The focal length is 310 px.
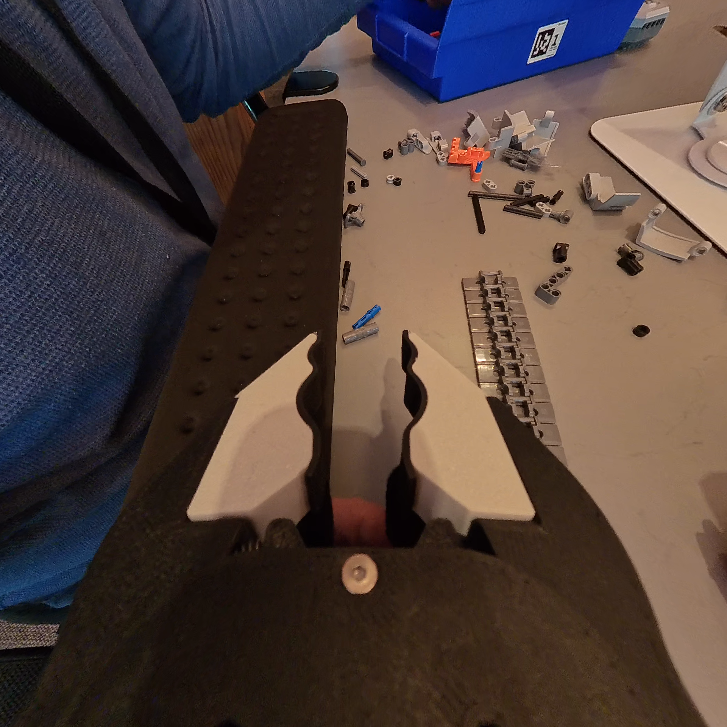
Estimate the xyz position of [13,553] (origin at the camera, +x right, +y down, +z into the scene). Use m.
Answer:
(-0.199, 0.108, 0.174)

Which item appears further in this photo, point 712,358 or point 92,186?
point 712,358

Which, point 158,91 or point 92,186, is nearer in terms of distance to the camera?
point 92,186

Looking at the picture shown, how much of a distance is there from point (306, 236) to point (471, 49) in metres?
0.302

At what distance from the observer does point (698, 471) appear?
154mm

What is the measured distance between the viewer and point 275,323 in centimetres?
18.9

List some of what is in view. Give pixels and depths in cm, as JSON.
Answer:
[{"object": "grey pin connector", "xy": [360, 333], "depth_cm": 20.0}, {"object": "long black studded bar", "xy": [275, 255], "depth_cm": 21.7}, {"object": "orange bracket", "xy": [468, 156], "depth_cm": 28.9}, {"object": "grey tread strip", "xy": [507, 354], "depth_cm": 19.2}]

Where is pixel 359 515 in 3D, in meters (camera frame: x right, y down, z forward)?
(-0.002, 0.076, 0.153)

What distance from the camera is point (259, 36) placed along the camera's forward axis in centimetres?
28.3

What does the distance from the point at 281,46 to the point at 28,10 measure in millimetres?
235

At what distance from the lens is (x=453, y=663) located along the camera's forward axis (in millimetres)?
41

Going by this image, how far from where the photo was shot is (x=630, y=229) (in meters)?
0.241

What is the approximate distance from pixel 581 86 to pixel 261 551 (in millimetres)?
548

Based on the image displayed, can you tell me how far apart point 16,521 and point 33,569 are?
0.166 feet

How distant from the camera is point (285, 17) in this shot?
28.2 centimetres

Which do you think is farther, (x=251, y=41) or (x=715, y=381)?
(x=251, y=41)

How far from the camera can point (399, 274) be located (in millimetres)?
232

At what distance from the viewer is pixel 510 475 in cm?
7.0
